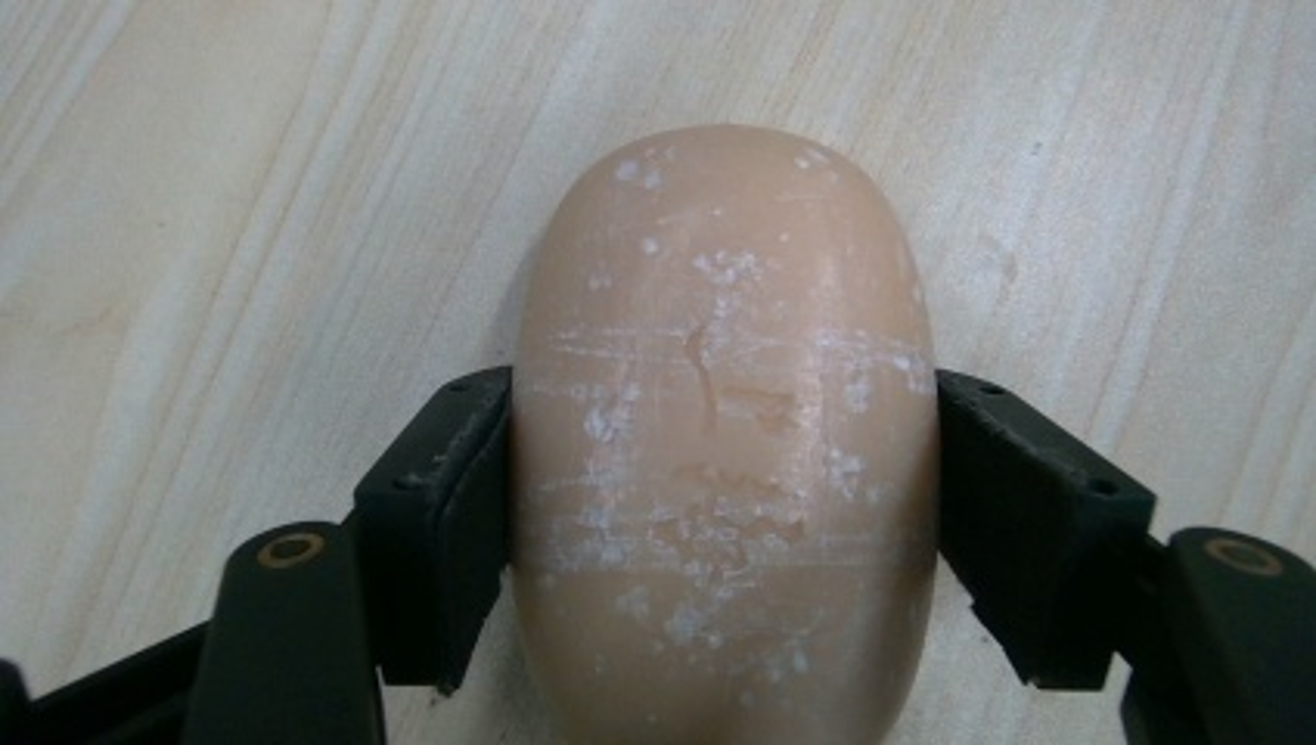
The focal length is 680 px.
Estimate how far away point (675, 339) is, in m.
0.075
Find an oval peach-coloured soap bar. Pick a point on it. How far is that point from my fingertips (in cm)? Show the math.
Where the fingertips would meet: at (715, 417), depth: about 11.4 cm
Oval peach-coloured soap bar: at (724, 401), depth: about 7.3 cm
Forward = object depth - fingertip depth = 7.3 - 11.4 = -4.1 cm
Right of the fingertips: about -0.2 cm
Down from the fingertips: about -0.4 cm
Straight-line distance = sqrt(forward^2 + right^2 + down^2) = sqrt((-4.1)^2 + (-0.2)^2 + (-0.4)^2) = 4.1 cm
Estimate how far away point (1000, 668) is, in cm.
10.5
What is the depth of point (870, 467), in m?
0.075
